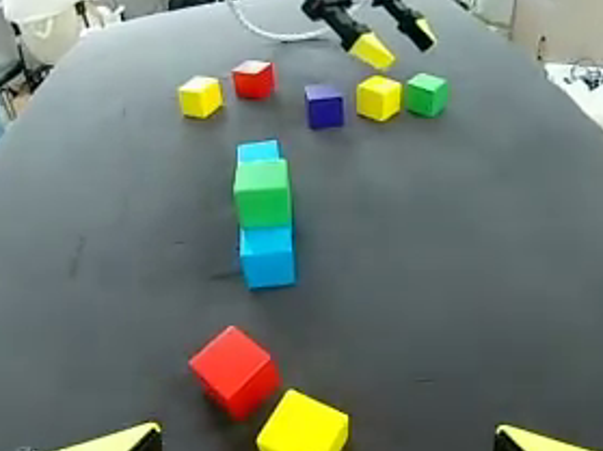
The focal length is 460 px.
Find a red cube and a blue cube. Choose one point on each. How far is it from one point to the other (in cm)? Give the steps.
Red cube: at (234, 370), depth ≈ 21.5 cm
Blue cube: at (264, 247), depth ≈ 26.5 cm
Gap across the image ≈ 6.2 cm
Depth gap = 26.5 - 21.5 = 5.0 cm
Straight-line distance = √(gap across the image² + depth gap²) = √(6.2² + 5.0²) = 8.0 cm
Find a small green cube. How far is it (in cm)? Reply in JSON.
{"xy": [426, 93], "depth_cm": 39.6}
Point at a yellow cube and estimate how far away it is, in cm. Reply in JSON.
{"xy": [301, 439], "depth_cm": 19.1}
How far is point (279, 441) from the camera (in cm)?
19.0
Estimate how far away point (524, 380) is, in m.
0.23
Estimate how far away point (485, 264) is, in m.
0.29
